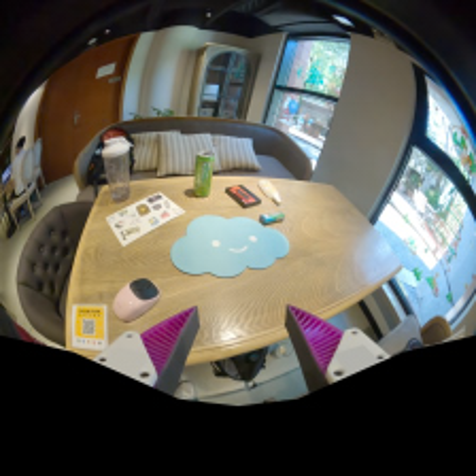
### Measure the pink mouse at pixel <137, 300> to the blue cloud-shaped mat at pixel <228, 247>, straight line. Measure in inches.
About 10.1 in.

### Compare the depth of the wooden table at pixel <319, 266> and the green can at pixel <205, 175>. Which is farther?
The green can sits farther back.

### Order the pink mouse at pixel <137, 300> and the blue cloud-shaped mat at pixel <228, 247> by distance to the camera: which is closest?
The pink mouse sits closer.

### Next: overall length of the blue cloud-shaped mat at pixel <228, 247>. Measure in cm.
It's 29.5 cm long.

